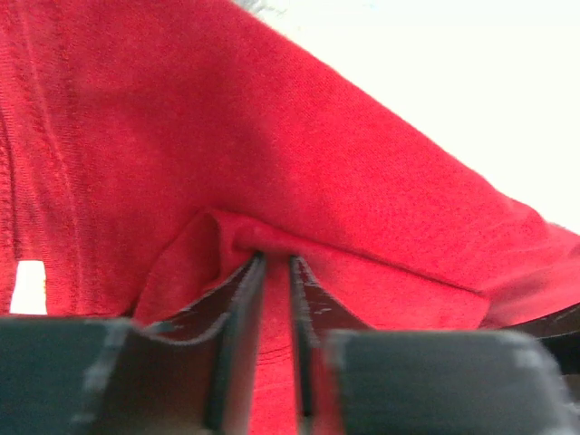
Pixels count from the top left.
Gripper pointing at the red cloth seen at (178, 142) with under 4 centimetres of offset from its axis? no
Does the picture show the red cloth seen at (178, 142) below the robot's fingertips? no
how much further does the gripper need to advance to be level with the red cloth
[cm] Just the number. 0.9
